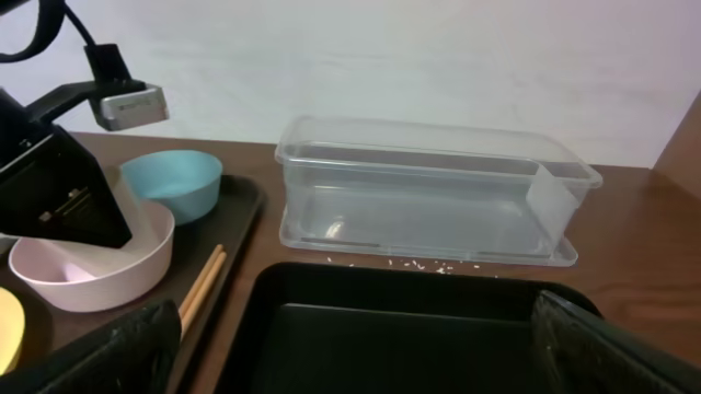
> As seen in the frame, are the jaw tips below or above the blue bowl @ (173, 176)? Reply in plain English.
The jaw tips appear below the blue bowl @ (173, 176) in the frame.
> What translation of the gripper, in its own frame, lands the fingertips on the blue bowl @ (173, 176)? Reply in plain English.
Move the gripper 223 mm left, 94 mm down and 346 mm forward.
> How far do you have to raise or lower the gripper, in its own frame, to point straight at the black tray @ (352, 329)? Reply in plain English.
Go 151 mm down.
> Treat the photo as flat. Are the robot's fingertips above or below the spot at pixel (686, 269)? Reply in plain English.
In the photo, the robot's fingertips are below the spot at pixel (686, 269).
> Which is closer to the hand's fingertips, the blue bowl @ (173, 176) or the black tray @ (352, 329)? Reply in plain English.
That would be the black tray.
